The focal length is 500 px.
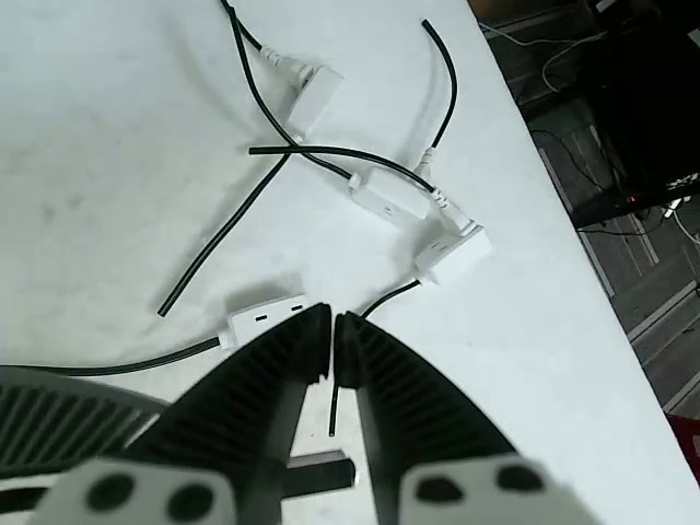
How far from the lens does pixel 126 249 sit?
0.30 metres

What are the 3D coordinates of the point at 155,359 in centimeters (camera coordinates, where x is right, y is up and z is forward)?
(-11.0, -6.1, 29.3)

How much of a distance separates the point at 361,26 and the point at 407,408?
0.37 m

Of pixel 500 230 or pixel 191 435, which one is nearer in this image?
pixel 191 435

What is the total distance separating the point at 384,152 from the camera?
38.2 centimetres

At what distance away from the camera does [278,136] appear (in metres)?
0.35

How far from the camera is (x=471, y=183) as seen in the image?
409 millimetres

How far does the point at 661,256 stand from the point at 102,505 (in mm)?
1788

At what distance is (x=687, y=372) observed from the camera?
1.50 meters

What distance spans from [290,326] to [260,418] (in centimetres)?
3.0

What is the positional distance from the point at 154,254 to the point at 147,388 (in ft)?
0.26

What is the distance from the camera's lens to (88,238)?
0.29 m

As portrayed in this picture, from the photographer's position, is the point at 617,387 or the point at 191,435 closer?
the point at 191,435

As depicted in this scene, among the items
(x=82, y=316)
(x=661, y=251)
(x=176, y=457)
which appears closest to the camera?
(x=176, y=457)

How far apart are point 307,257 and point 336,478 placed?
0.482 ft

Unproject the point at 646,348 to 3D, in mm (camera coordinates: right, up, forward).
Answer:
(885, -273, 1458)

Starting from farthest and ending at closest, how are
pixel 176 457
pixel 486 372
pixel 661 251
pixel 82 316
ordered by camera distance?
pixel 661 251, pixel 486 372, pixel 82 316, pixel 176 457

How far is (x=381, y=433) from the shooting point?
90 mm

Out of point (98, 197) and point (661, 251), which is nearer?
point (98, 197)

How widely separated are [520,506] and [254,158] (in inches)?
11.75

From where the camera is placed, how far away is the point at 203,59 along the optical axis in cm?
33.9

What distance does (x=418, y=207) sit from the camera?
360 millimetres

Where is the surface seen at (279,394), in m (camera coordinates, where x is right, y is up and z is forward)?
(-0.013, -0.028, 0.099)
